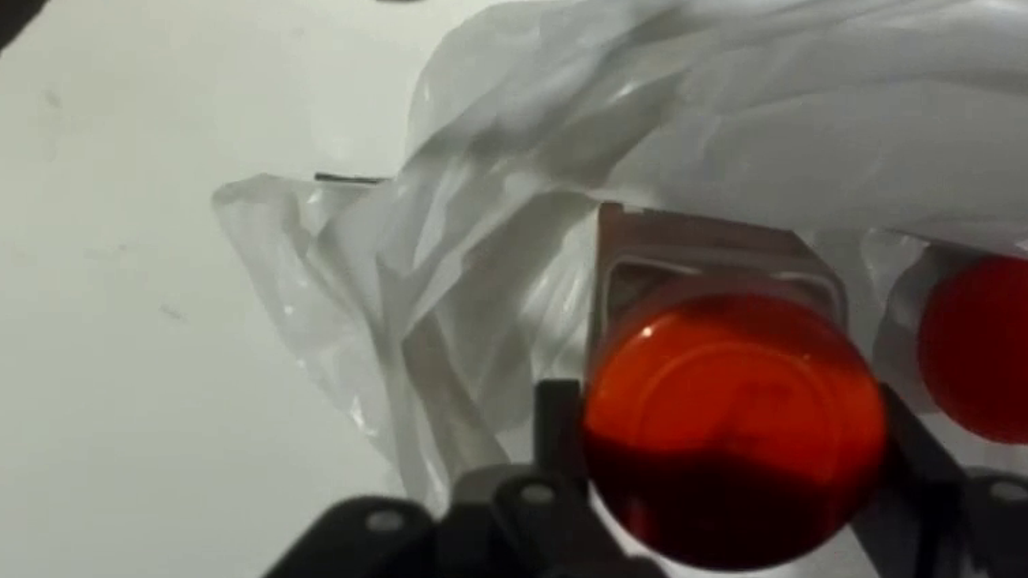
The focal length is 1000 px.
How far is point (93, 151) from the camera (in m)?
0.261
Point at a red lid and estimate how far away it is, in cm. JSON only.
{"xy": [731, 401], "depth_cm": 14.7}
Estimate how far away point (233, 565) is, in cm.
29.7
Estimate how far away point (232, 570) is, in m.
0.298
